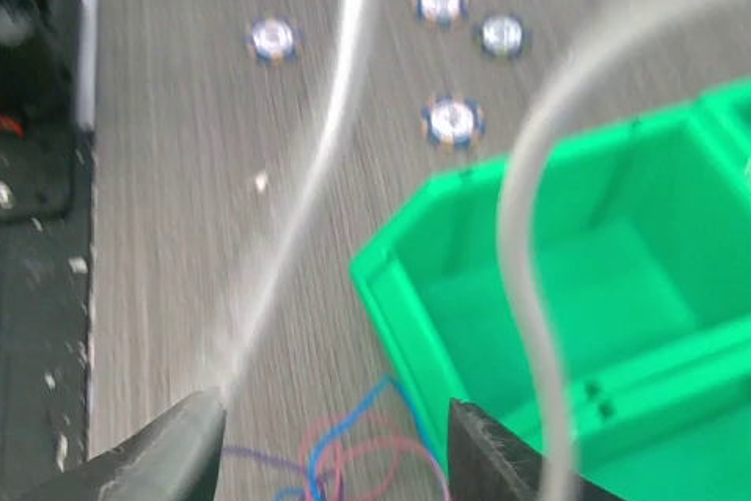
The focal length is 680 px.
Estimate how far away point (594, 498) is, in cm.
9.1
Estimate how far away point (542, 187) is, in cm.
32.9
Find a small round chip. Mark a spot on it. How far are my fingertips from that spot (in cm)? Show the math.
Where the fingertips would meet: pixel (330, 413), depth ≈ 14.9 cm
Small round chip: pixel (454, 118), depth ≈ 42.5 cm
Forward = object depth - fingertip depth = 42.5 - 14.9 = 27.6 cm
Right of the fingertips ≈ 7.2 cm
Down from the fingertips ≈ -15.3 cm
Total distance = √(forward² + right² + down²) = √(27.6² + 7.2² + (-15.3)²) = 32.4 cm
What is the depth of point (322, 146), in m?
0.42
